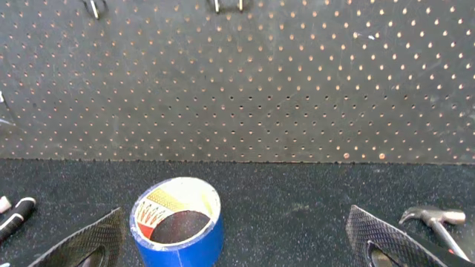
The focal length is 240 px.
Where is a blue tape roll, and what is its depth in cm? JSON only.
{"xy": [178, 248], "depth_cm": 20.1}
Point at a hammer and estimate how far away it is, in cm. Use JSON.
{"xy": [435, 217], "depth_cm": 26.4}
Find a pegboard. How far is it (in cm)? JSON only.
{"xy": [237, 88], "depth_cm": 33.0}
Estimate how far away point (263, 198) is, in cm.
31.4
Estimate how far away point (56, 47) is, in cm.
32.7
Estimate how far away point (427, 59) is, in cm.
29.6
